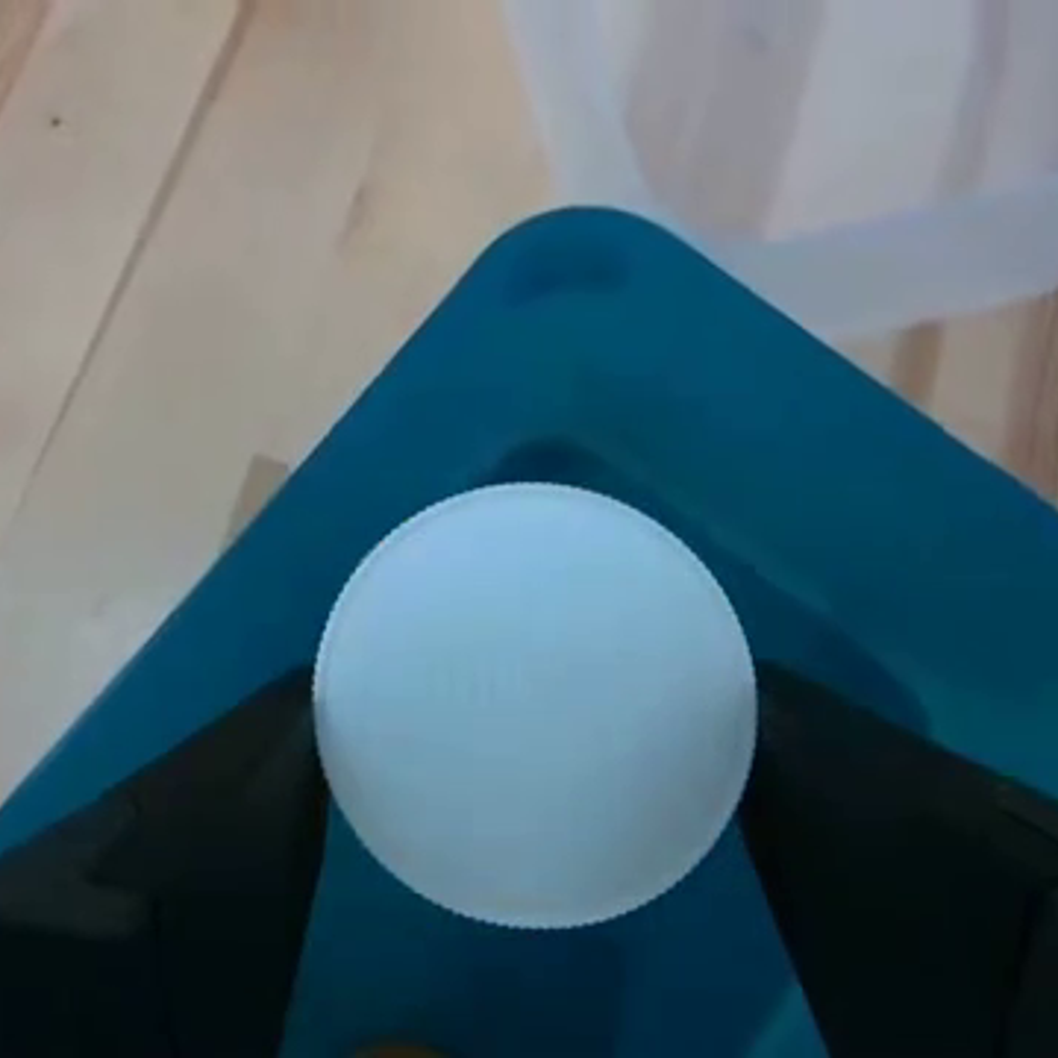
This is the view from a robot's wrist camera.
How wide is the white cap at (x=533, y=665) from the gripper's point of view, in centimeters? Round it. 4
